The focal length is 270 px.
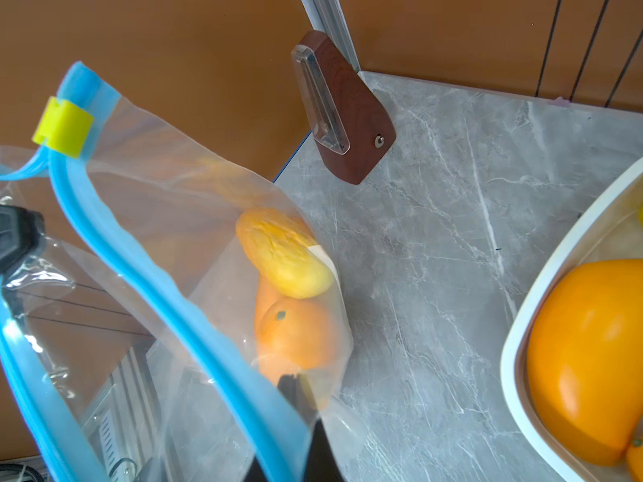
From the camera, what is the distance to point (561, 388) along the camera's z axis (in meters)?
0.237

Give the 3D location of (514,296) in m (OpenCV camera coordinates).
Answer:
(0.206, 0.055, 0.318)

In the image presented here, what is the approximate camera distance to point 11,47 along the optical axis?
0.856ft

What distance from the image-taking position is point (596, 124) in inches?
13.75

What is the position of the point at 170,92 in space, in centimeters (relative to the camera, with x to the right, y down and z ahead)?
(-23.4, -21.4, 39.1)

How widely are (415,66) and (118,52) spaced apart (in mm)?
470

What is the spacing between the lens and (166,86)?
383 mm

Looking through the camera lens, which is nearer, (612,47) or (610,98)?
(612,47)

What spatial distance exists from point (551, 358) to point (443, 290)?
11.7cm

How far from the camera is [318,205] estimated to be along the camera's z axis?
47.6cm

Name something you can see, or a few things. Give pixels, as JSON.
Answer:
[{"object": "yellow slider", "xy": [63, 127]}]

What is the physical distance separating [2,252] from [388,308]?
35.3 centimetres

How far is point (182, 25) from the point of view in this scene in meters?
0.364

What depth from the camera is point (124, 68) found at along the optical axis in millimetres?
340

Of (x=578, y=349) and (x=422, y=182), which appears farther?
(x=422, y=182)

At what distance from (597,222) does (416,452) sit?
26.4 cm

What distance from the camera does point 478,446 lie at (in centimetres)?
28.4

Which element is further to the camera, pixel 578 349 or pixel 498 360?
pixel 498 360
